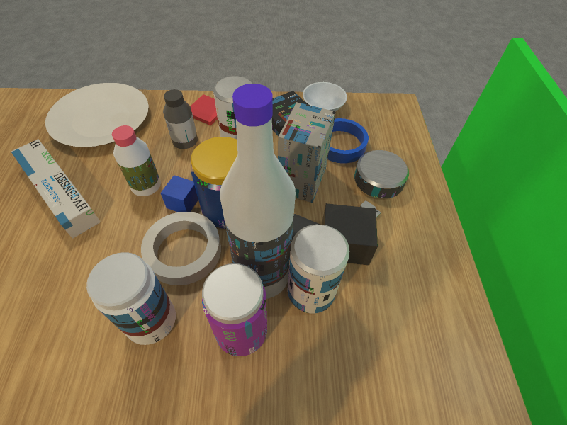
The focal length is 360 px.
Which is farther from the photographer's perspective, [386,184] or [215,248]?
[386,184]

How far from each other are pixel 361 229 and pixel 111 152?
459mm

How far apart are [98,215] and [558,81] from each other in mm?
2642

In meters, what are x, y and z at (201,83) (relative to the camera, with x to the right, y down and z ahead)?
(-0.469, -0.736, 2.086)

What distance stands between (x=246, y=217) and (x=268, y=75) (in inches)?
77.98

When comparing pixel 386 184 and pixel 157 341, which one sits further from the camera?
pixel 386 184

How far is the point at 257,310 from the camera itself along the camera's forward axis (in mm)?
366

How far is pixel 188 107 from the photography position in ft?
2.016

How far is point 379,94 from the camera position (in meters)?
0.765

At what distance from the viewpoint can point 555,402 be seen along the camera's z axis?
575 mm

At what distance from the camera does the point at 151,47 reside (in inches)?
90.17

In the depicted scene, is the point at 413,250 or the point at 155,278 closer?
the point at 155,278

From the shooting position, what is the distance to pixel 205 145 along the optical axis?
49.9cm

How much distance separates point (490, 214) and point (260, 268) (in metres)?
0.562

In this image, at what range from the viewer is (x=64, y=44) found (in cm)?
229.1

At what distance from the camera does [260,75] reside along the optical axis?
214.7cm

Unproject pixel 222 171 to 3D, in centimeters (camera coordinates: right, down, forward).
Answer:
(-7.9, -5.4, 47.2)

